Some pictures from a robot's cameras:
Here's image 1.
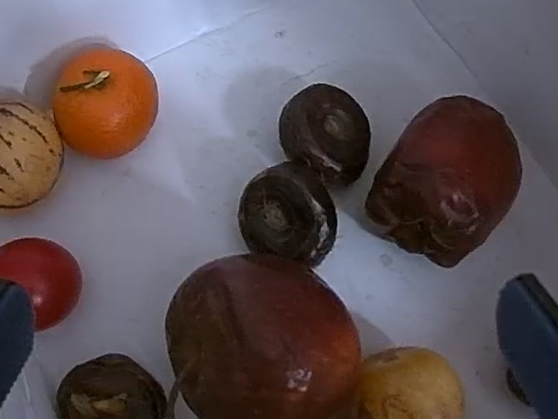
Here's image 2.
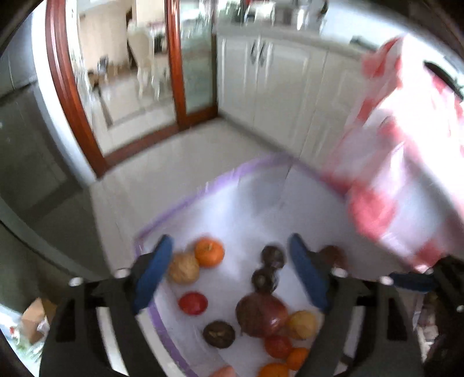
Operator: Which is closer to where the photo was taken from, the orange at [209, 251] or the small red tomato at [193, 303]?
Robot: the small red tomato
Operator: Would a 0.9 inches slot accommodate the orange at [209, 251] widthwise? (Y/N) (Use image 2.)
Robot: N
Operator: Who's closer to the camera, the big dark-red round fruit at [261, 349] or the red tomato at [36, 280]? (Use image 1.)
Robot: the big dark-red round fruit
